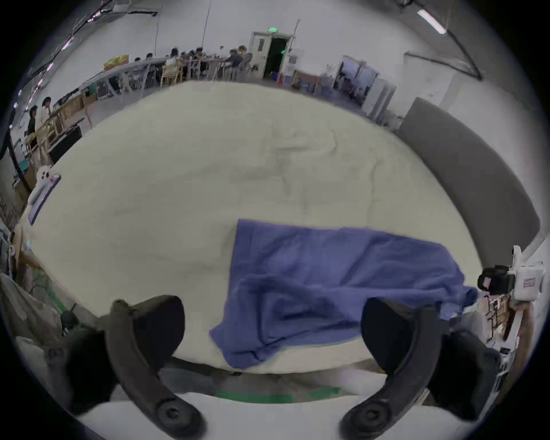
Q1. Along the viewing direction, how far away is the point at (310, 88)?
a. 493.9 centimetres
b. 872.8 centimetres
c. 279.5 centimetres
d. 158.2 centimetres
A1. a

